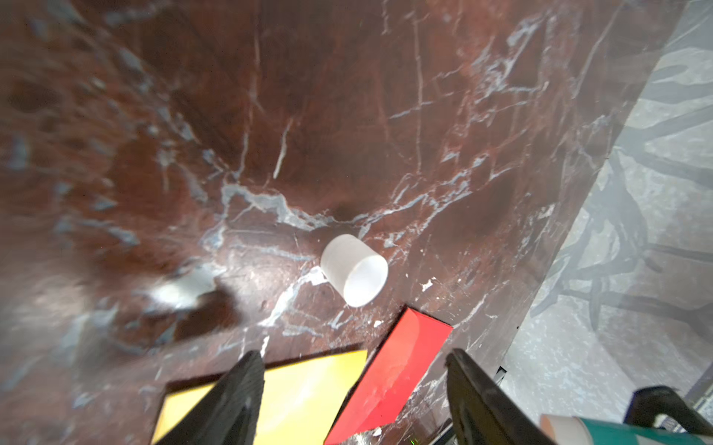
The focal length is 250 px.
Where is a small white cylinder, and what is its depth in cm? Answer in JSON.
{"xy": [355, 267], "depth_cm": 10.2}
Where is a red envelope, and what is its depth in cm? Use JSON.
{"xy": [397, 369], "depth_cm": 20.2}
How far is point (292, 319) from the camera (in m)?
0.121
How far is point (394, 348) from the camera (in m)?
0.188
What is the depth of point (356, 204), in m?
0.119
